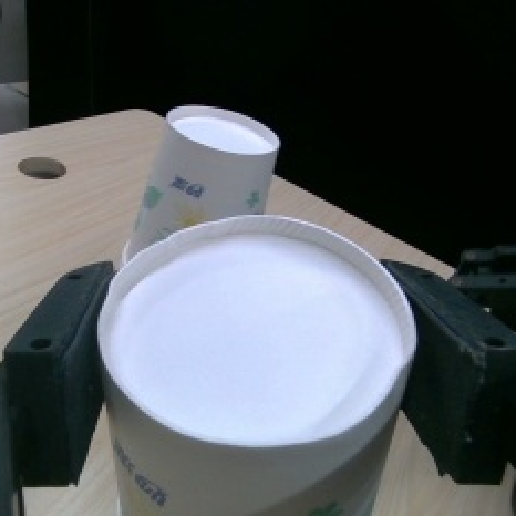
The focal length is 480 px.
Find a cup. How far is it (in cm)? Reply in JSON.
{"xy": [255, 366], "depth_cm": 8.0}
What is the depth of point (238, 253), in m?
0.096
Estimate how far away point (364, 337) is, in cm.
8.3
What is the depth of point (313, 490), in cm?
7.2
